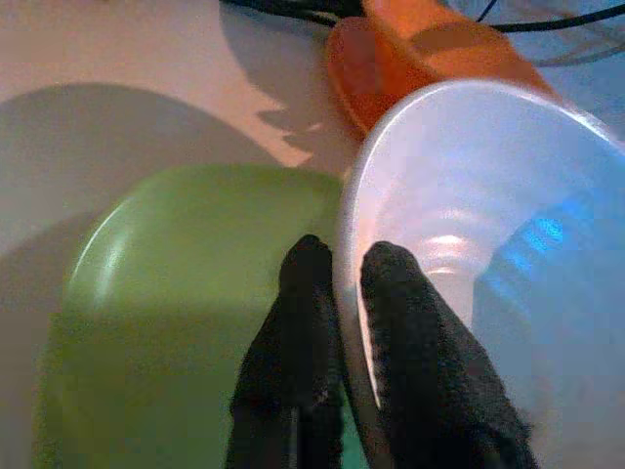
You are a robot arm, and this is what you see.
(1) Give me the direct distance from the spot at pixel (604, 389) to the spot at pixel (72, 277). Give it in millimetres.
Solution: 181 mm.
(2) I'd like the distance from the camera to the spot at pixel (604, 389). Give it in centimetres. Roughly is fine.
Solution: 13 cm.
